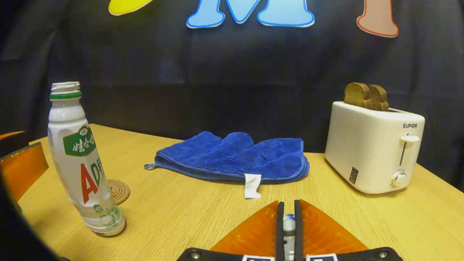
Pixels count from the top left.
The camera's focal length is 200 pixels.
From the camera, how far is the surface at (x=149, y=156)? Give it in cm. 45.5
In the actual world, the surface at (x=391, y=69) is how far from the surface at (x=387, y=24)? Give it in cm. 16.3
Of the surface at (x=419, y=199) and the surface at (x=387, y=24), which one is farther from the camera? surface at (x=387, y=24)
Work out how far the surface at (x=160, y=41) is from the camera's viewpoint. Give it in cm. 51.1
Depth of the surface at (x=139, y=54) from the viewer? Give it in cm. 53.2
